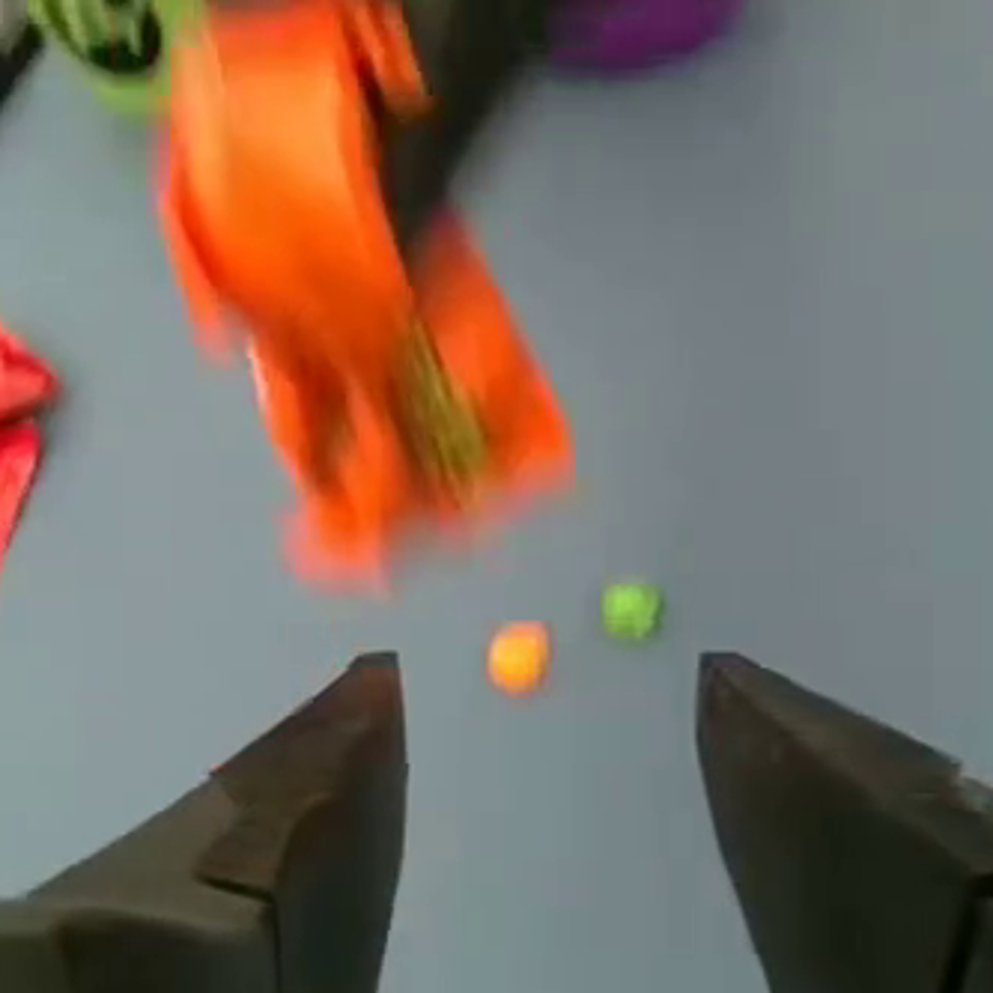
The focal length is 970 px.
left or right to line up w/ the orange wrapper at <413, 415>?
Hmm, left.
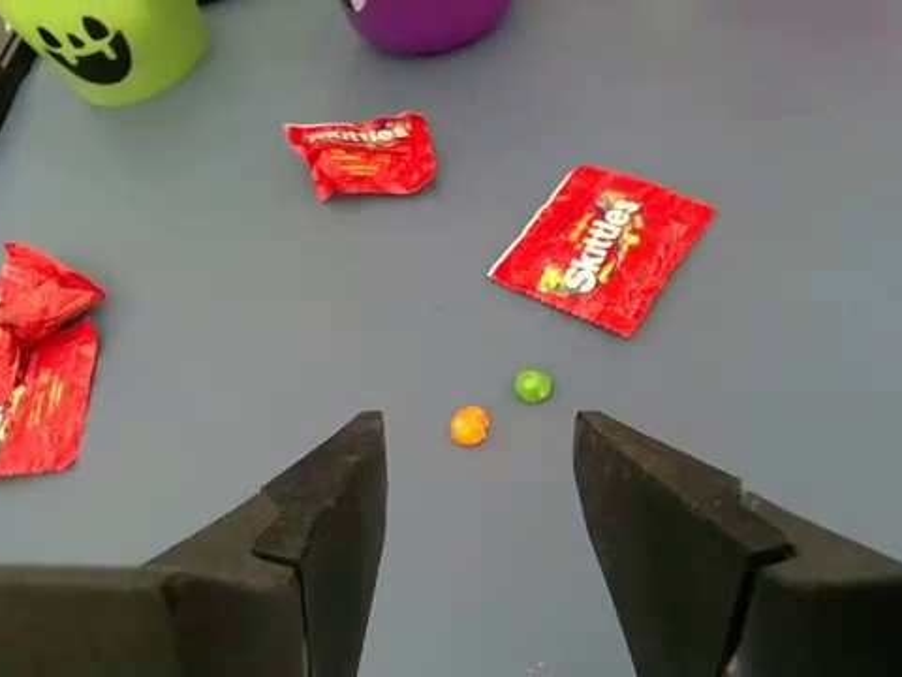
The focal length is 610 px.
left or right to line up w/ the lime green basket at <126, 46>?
Hmm, left.
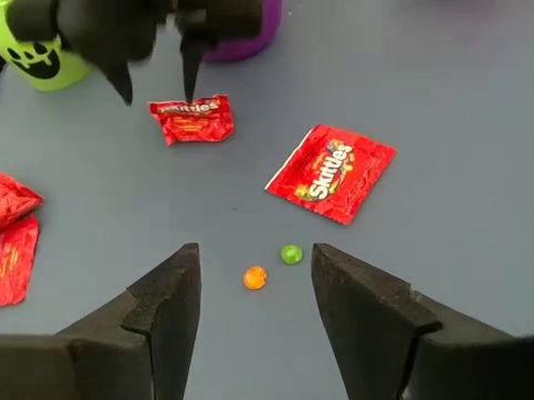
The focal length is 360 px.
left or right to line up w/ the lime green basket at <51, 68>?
Hmm, left.
